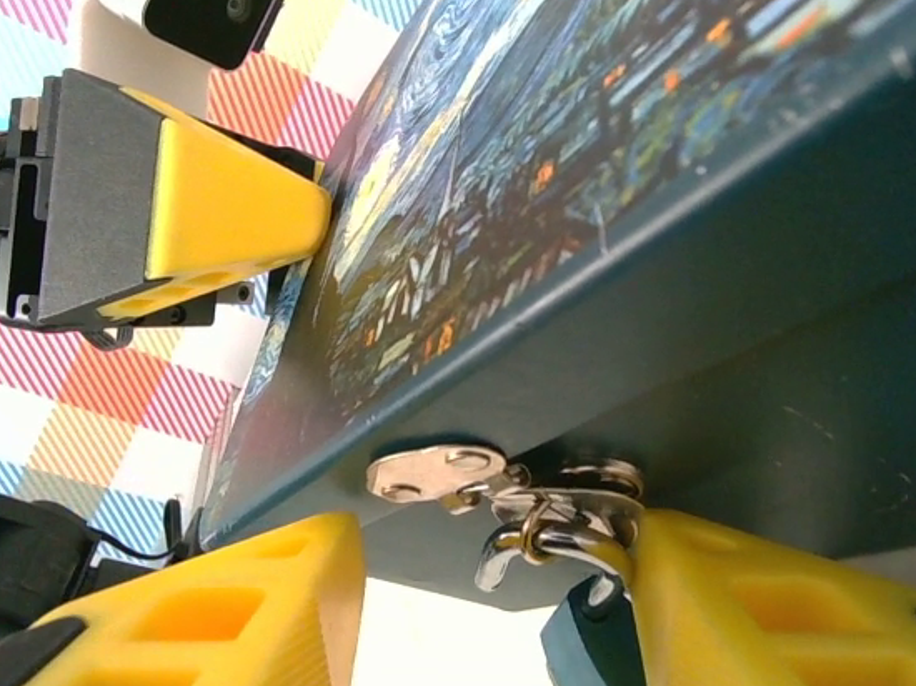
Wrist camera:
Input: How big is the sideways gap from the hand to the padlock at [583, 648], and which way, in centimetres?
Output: 1.4 right
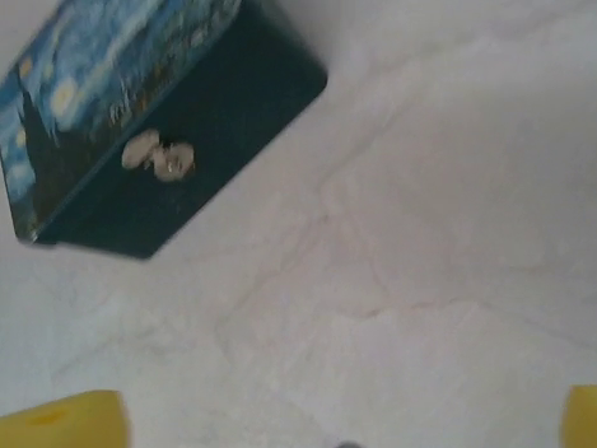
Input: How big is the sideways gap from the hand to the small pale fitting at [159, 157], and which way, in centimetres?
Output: 8.9 left
